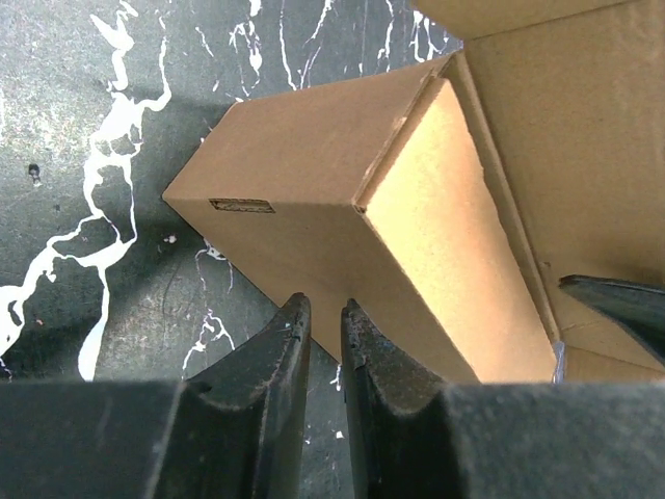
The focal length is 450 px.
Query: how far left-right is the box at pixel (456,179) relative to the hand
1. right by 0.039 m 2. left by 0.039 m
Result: 1
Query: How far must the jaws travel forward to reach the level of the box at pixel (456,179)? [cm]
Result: 1.7 cm
